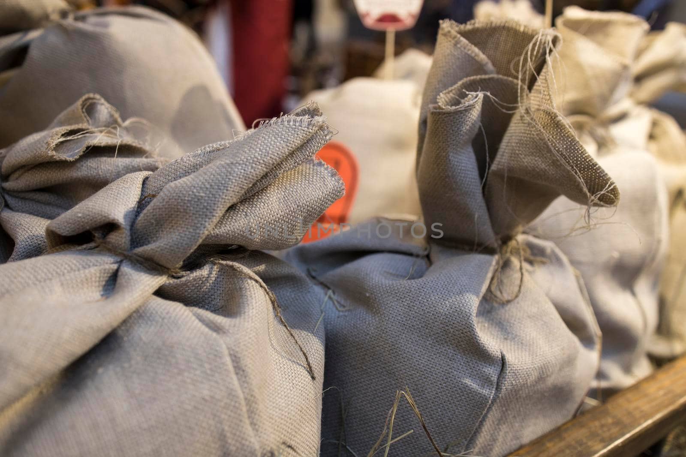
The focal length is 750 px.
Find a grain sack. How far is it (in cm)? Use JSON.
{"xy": [635, 171], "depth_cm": 53.6}
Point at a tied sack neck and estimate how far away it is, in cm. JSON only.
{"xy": [212, 202], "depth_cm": 36.4}
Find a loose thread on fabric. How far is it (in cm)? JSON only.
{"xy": [276, 312], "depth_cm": 39.9}
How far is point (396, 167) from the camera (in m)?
0.630
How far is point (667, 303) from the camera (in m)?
0.598
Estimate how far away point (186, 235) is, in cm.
36.4
